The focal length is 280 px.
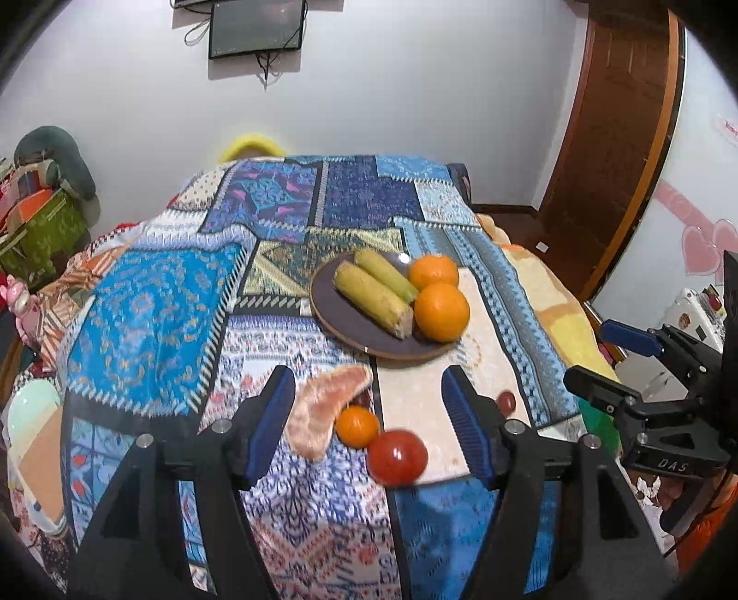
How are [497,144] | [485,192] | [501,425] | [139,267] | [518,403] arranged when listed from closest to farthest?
[501,425], [518,403], [139,267], [497,144], [485,192]

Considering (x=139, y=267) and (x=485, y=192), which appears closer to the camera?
(x=139, y=267)

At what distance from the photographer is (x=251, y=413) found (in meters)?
0.082

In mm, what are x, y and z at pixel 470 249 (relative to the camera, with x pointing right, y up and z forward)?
(176, 84, 472)

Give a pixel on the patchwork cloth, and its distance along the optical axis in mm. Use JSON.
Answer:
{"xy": [152, 314], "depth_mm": 260}

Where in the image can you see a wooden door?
(613, 138)

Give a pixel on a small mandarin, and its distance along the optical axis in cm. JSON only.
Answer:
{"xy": [356, 425], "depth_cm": 21.4}

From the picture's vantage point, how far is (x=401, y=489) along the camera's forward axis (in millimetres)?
196

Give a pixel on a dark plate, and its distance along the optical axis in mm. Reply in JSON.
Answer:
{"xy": [343, 325], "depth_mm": 308}

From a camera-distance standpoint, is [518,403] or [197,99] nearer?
[518,403]

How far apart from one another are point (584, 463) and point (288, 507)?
8.19 inches

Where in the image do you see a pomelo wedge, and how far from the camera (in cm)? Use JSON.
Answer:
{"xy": [322, 406], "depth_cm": 23.2}

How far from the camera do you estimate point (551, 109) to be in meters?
1.411

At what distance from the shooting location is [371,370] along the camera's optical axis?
272 mm

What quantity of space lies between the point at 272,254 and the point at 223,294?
0.116 m

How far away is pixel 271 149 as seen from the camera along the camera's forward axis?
1.148 m

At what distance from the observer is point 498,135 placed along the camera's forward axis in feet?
4.892

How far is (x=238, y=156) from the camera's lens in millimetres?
1103

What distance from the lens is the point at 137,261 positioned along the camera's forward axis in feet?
1.050

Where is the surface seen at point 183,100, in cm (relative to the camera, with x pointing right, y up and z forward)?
(-82.2, 87.1, 81.8)

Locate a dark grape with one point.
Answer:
(506,403)

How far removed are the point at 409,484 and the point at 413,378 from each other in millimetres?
112

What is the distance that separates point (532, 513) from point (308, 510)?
19.2 cm
